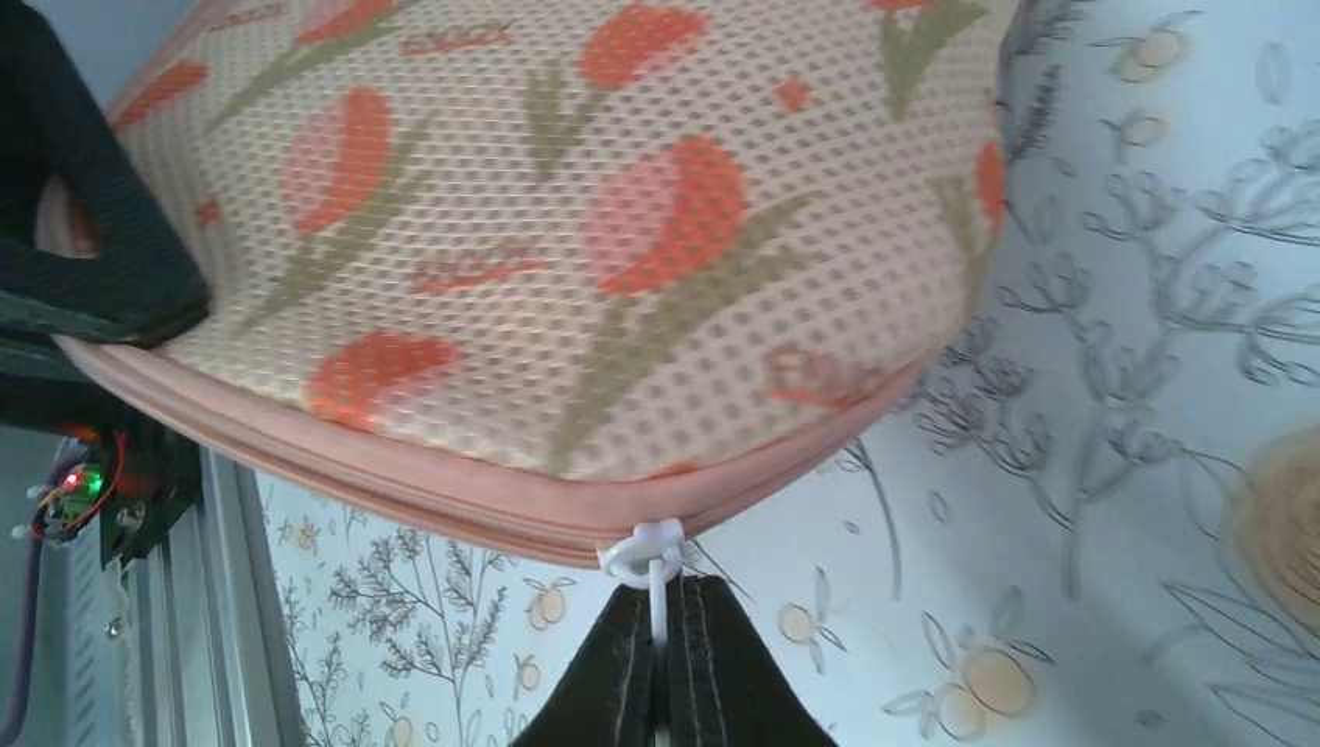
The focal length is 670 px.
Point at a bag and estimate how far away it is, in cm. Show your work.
Pixel: (589, 232)
Endpoints: (207, 283), (979, 283)
Apparent size = 979 − 207 = 772 px
Actual size ≈ 12.1 cm
Distance from the camera = focal length × actual size ÷ apparent size = 670 × 12.1 ÷ 772 = 10.5 cm
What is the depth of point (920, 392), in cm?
15.3
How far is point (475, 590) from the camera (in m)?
0.21
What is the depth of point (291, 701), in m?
0.24
